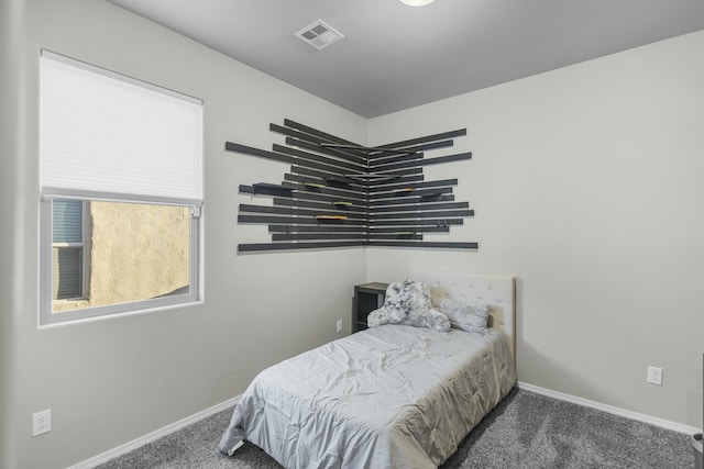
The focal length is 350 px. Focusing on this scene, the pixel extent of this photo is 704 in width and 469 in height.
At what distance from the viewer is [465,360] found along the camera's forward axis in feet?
7.82

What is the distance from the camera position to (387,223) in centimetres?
398

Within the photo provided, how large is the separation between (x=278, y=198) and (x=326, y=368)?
5.12ft

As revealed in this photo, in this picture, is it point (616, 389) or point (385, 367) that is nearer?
point (385, 367)

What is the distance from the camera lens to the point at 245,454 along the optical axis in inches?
84.3

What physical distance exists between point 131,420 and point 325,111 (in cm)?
302

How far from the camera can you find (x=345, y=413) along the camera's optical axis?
173 cm

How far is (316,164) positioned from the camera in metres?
3.49

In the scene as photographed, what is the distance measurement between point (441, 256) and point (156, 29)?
9.72 ft

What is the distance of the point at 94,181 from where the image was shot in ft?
6.81

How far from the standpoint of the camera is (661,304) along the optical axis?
250 cm

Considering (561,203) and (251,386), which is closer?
(251,386)

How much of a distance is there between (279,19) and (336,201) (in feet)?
5.96

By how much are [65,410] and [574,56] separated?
4.15 metres

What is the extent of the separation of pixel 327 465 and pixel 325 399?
0.95ft

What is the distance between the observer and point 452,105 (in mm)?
3484

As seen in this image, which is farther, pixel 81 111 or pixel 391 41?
pixel 391 41

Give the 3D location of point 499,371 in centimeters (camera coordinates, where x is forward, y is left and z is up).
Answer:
(277, -117, -108)

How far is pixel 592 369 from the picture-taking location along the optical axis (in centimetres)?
275

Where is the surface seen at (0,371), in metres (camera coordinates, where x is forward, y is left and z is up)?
(0.25, 0.25, -0.10)

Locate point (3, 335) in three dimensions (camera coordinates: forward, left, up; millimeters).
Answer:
(252, 250, -73)
